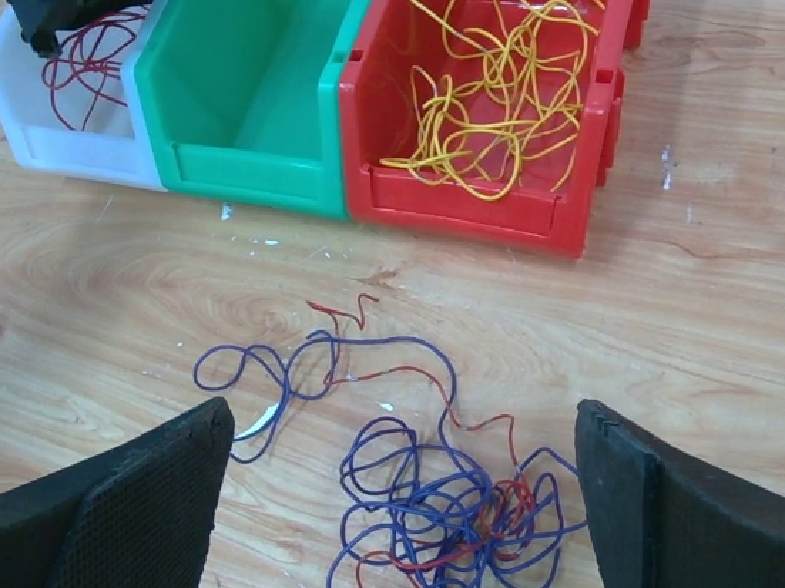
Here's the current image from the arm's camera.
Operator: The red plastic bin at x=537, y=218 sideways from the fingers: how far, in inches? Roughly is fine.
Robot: right: 2
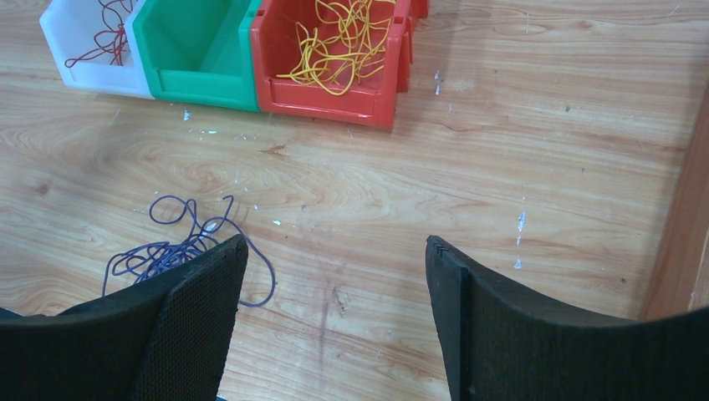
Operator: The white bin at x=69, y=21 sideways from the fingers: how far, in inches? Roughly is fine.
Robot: left: 11
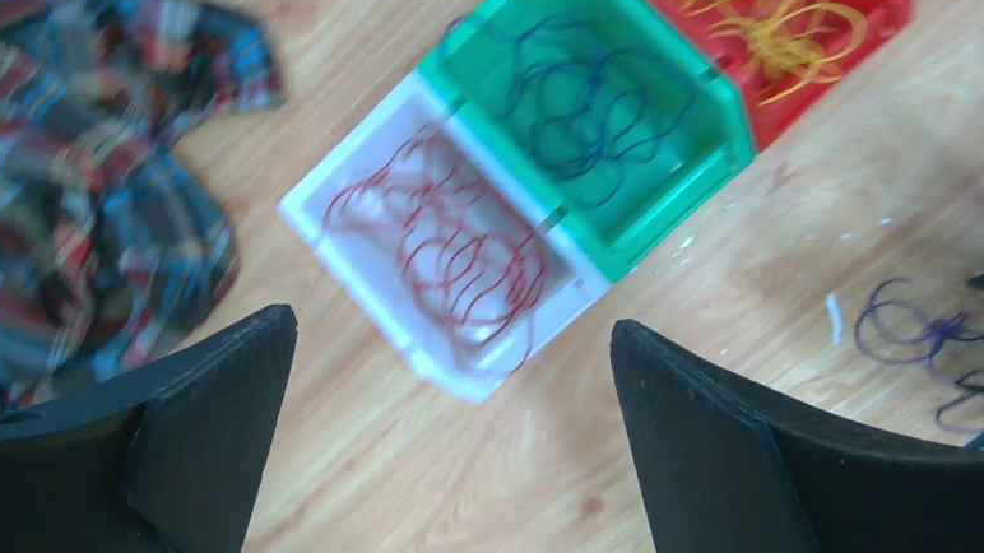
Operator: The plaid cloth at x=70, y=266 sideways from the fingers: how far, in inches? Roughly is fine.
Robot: left: 11
